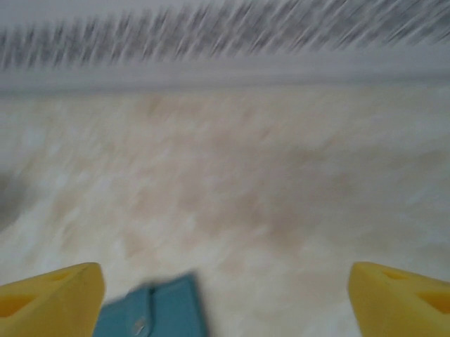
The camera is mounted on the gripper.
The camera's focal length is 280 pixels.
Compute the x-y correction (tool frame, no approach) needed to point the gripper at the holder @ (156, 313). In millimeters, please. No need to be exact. 63 mm to the left, then 155 mm down
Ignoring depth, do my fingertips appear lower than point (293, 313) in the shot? no
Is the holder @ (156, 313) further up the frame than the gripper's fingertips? no
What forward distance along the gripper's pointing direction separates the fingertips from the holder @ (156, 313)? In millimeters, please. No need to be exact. around 102 mm
